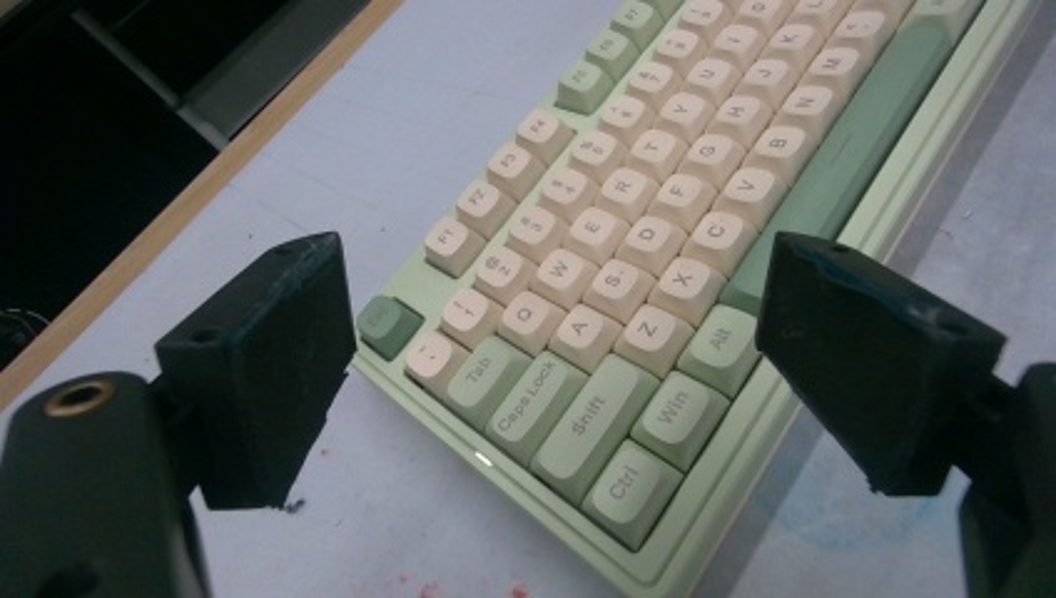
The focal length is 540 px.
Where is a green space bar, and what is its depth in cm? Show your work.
Position in the image: (820, 203)
Opposite edges: (814, 153), (866, 188)
Size in pixels = √((866 - 814)² + (188 - 153)²) = 63 px
True size ≈ 1.8 cm
Distance = focal length · true size / size in pixels = 540 · 1.8 / 63 = 15.4 cm
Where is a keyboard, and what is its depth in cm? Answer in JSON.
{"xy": [750, 118], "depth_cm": 18.1}
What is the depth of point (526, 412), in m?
0.157
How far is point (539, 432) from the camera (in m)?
0.155
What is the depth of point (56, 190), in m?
1.314
